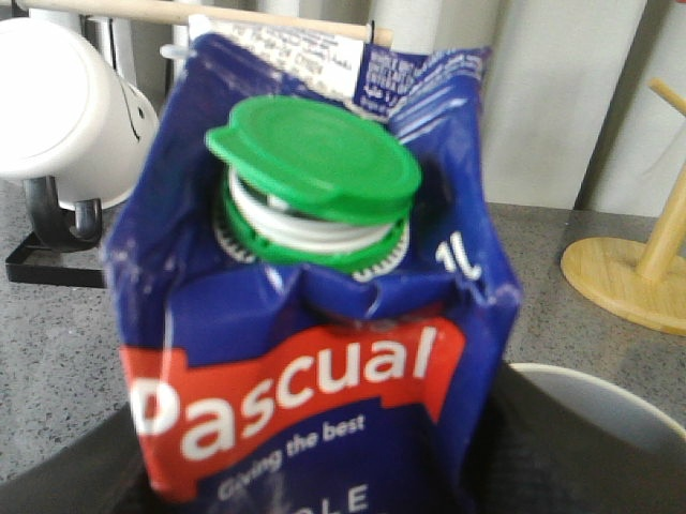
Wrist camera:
From the camera, how far is the spot at column 441, row 457? 85 mm
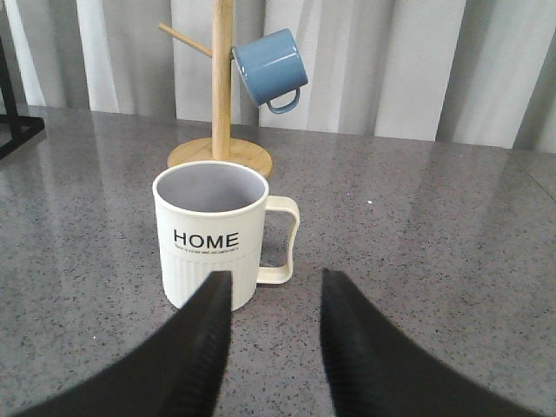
From the camera, how far is the spot at column 101, row 403? 58 mm
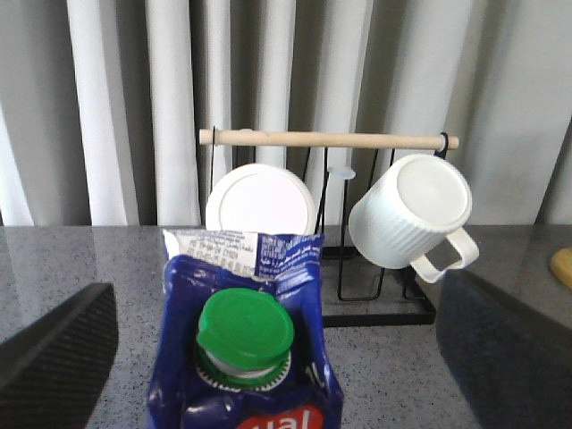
From the camera, how far is the spot at column 328, row 205? 582 mm
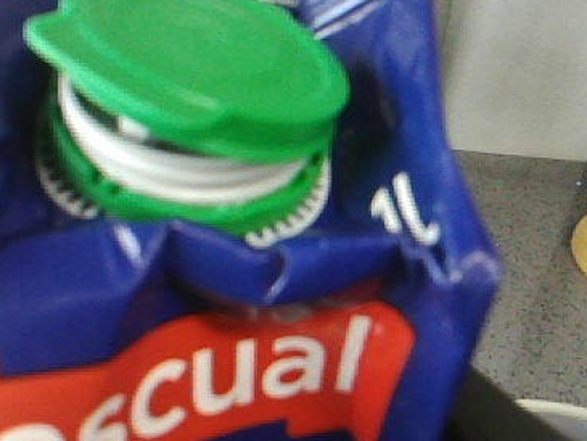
From the camera, how far is the spot at column 476, row 308? 68 mm
